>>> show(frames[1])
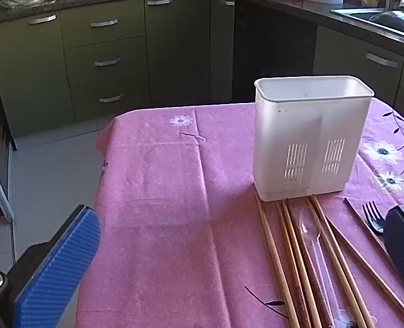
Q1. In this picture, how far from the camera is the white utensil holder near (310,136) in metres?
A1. 0.400 m

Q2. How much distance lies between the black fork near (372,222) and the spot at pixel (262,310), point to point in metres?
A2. 0.197 m

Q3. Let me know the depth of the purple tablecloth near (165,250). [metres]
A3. 0.402 m

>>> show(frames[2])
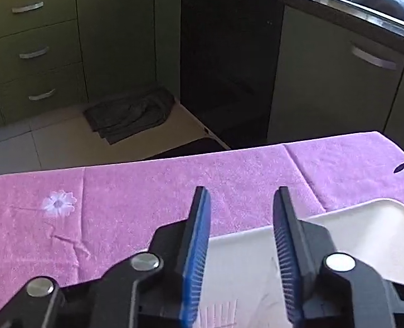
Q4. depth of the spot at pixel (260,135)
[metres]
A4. 1.245 m

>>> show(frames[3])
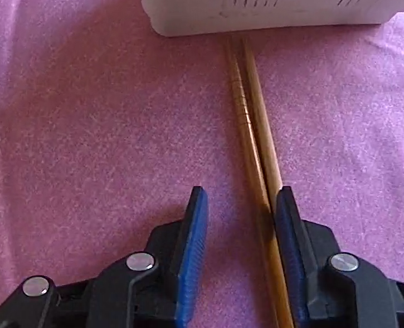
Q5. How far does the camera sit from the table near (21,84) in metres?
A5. 0.138 m

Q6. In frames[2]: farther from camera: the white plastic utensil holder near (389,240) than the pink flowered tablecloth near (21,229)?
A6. no

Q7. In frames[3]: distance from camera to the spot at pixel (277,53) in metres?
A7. 0.150 m

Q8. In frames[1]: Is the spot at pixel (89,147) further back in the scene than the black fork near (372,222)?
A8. yes

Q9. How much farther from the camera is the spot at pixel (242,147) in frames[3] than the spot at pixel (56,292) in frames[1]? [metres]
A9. 0.047 m

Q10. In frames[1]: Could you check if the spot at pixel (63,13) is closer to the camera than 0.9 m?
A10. no

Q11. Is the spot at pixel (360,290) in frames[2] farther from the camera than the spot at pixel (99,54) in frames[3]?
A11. no

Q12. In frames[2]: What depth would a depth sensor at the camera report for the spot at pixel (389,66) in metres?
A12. 0.668 m

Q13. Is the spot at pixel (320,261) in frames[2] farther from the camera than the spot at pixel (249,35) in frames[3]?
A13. no

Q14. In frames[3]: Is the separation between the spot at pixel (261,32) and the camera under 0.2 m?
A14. yes

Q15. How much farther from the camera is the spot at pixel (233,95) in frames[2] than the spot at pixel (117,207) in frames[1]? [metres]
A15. 0.832 m

